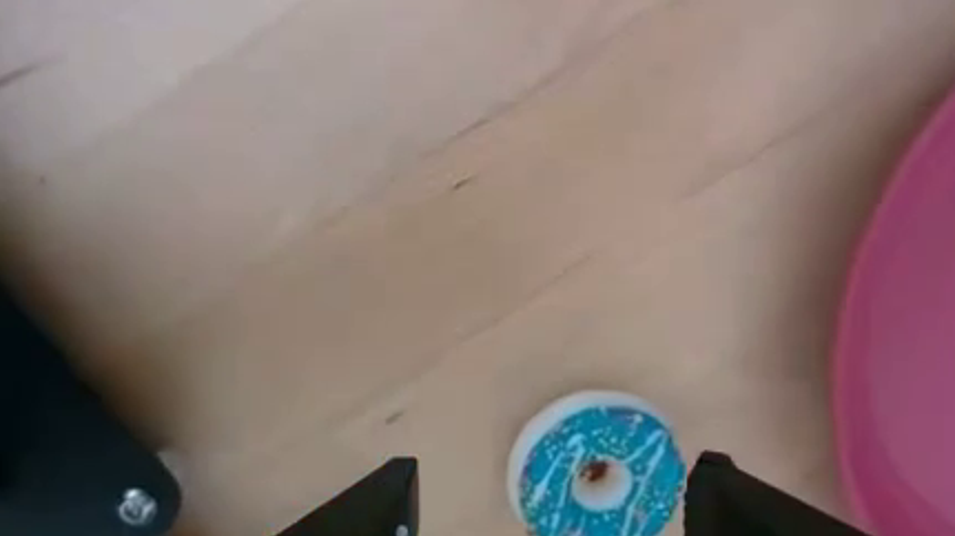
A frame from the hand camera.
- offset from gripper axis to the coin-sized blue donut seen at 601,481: 2.7 cm right, 4.1 cm down
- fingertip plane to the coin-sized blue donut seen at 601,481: 7.4 cm
